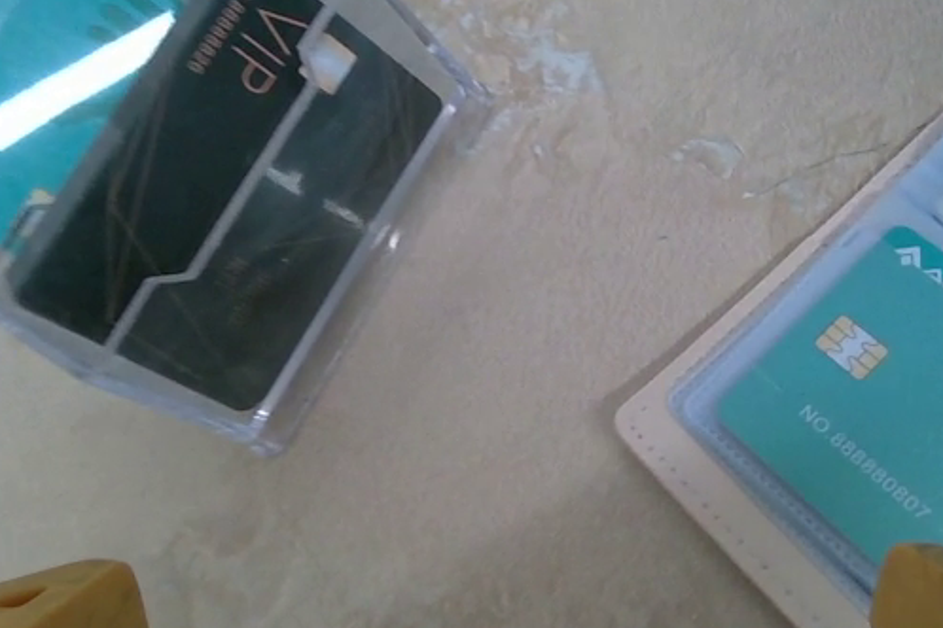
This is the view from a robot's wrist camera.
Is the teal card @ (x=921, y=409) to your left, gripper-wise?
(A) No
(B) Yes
A
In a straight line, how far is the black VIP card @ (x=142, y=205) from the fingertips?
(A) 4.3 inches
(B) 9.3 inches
A
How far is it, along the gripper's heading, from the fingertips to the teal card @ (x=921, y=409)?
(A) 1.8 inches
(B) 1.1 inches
A
